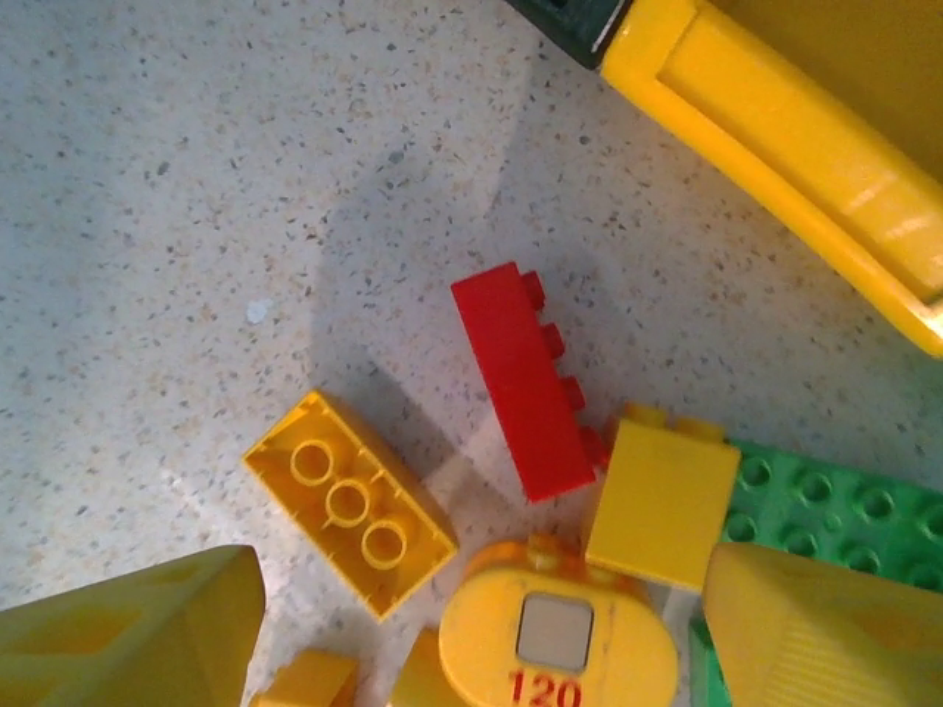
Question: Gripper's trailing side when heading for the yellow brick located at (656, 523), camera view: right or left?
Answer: Left.

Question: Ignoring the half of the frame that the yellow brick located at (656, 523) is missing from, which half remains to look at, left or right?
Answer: Right.

